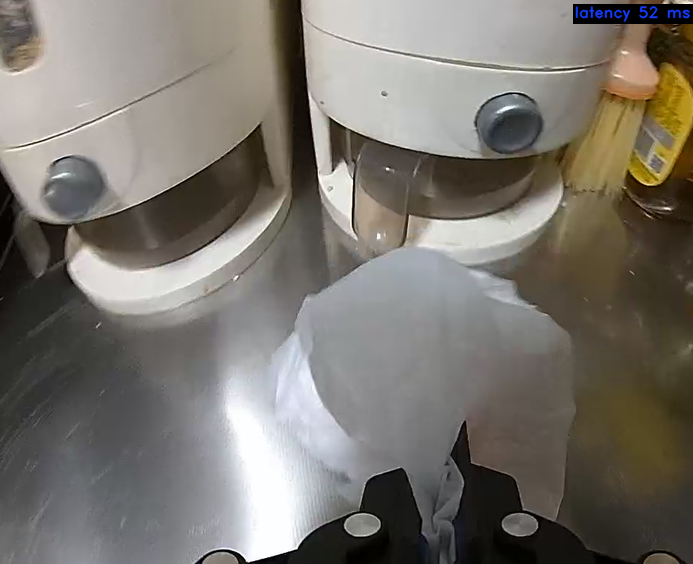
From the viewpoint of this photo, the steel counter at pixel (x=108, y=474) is 17.9 centimeters away.
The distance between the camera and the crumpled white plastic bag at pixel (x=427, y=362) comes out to 10.2 centimeters.
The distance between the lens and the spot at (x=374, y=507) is 7.9 centimeters.
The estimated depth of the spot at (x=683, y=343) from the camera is 19.6 centimeters.
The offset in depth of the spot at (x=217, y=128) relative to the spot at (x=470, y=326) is 7.9 centimeters.
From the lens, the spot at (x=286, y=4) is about 19.7 centimeters away.
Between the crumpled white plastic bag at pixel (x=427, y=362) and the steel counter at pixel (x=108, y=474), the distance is 16.9 centimeters.
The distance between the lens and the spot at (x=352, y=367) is 10.5 centimeters.
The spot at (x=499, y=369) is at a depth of 10.8 centimeters.
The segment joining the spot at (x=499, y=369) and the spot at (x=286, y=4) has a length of 19.7 centimeters.
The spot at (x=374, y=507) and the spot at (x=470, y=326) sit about 4.8 centimeters from each other.
